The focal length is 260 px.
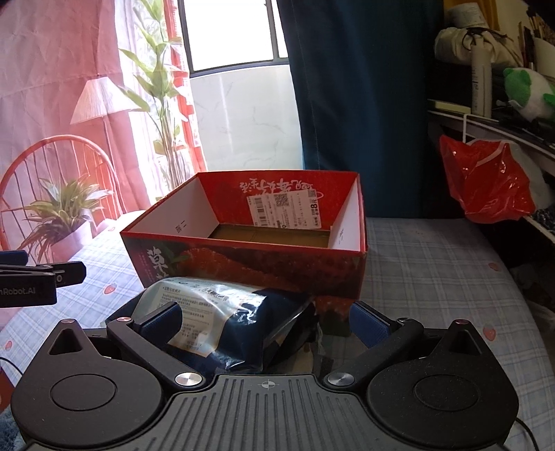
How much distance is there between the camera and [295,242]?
1.495 feet

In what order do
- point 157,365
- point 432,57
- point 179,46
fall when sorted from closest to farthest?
point 157,365 < point 432,57 < point 179,46

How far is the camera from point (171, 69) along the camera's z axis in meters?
0.793

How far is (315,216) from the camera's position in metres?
0.453

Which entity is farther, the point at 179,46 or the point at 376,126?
the point at 179,46

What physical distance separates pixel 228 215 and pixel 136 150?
18.59 inches

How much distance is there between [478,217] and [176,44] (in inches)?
44.46

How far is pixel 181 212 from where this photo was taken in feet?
1.416

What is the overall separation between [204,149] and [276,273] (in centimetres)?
198.8

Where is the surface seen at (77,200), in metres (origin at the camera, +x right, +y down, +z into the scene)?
(-0.489, -0.112, 0.543)

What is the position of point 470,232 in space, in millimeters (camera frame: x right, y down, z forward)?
(439, -21, 425)

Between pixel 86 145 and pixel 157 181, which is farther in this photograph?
pixel 157 181

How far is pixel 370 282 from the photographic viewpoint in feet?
1.191

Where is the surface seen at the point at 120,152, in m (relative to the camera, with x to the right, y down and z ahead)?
(-0.439, -0.275, 0.663)

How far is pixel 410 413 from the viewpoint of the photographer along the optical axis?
0.040 meters

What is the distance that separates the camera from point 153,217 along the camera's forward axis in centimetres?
37.1

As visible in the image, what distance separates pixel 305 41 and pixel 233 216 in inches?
15.23

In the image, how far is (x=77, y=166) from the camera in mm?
524

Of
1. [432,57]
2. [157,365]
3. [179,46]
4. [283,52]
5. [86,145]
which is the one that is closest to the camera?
[157,365]

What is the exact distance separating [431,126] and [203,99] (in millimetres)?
1845

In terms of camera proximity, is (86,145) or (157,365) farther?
(86,145)

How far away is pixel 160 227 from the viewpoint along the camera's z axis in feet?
1.251

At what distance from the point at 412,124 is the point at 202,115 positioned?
1842 mm
